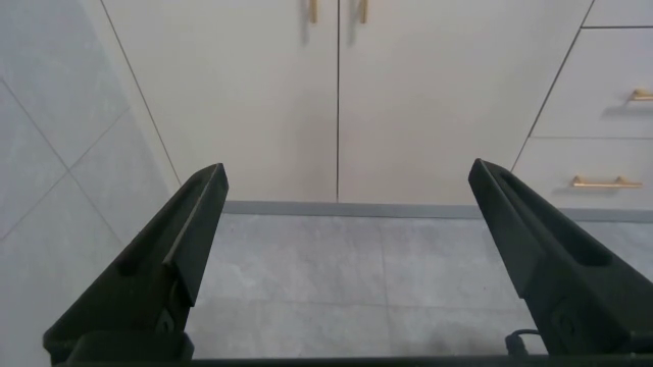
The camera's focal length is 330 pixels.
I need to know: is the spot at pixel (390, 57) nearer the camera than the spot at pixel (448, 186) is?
Yes.
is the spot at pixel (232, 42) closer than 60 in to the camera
Yes.
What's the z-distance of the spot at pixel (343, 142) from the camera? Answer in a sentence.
From the lens, the spot at pixel (343, 142) is about 30.0 in away.
